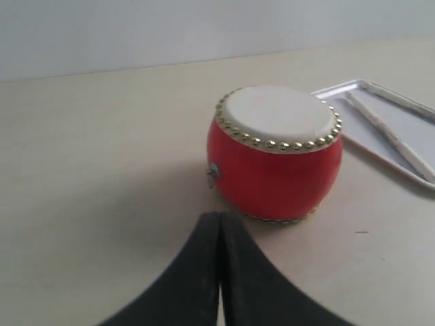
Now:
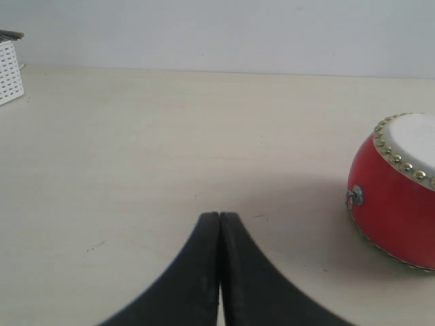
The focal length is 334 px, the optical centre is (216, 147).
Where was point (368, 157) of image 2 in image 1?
[215, 135]
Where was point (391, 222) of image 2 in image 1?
[245, 188]
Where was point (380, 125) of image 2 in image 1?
[220, 103]
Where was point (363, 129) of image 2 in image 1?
hidden
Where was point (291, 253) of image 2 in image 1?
[168, 243]
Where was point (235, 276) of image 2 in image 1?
on the gripper
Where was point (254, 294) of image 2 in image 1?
on the gripper
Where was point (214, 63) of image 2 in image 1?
[63, 67]
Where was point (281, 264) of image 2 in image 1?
[158, 258]
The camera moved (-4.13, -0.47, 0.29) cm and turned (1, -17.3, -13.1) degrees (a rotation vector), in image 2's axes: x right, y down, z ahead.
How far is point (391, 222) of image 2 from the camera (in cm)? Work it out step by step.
Same point in image 1: (245, 188)
Lens distortion: small
Corrected for the turn = (245, 188) rotated by (-1, 17.3, 13.1) degrees = (340, 215)
Parallax in x = 340 - 391 = -51 px
Pixels from centre = 340 - 216 = 124 px
Depth = (focal length * move right - pixels from centre * move ahead) / parallax = (334 * (-4.13) - 124 * 0.29) / (-51) = (-1379.42 - 35.96) / (-51) = -1415.38 / (-51) = 27.8 cm
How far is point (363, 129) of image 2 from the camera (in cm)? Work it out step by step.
Same point in image 1: hidden, so can't triangulate
Estimated depth ≈ 50.9 cm
